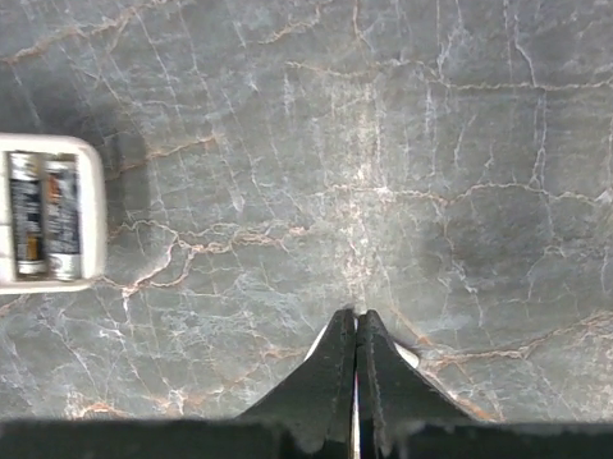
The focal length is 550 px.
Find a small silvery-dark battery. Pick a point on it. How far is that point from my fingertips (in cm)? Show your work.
Where the fingertips would meet: at (357, 321), depth ≈ 15.0 cm
Small silvery-dark battery: at (62, 174), depth ≈ 18.4 cm
Forward = object depth - fingertip depth = 18.4 - 15.0 = 3.4 cm
Right of the fingertips ≈ -9.9 cm
Down from the fingertips ≈ -4.5 cm
Total distance = sqrt(forward^2 + right^2 + down^2) = sqrt(3.4^2 + (-9.9)^2 + (-4.5)^2) = 11.4 cm
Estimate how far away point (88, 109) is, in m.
0.207
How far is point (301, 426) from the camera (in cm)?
7.4
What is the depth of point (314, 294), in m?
0.202
